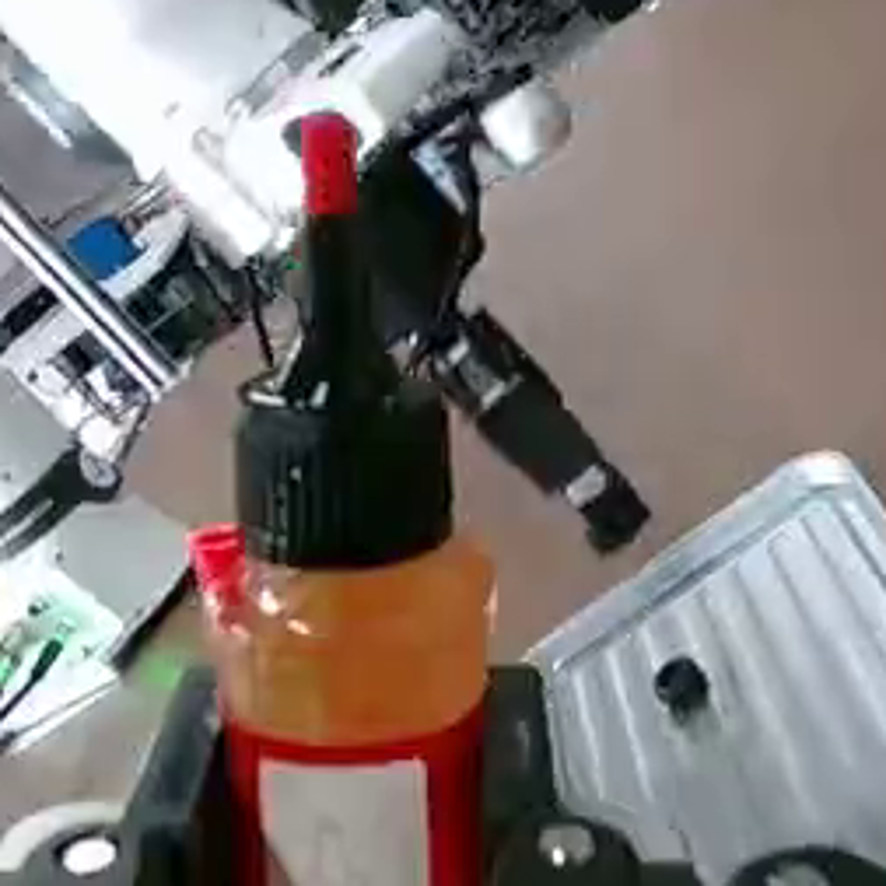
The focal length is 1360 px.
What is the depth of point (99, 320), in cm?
175.7
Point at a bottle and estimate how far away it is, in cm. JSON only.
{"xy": [351, 607], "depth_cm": 12.5}
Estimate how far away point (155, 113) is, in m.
0.55
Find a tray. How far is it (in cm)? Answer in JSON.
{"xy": [856, 723], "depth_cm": 50.0}
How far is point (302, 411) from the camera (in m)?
0.13
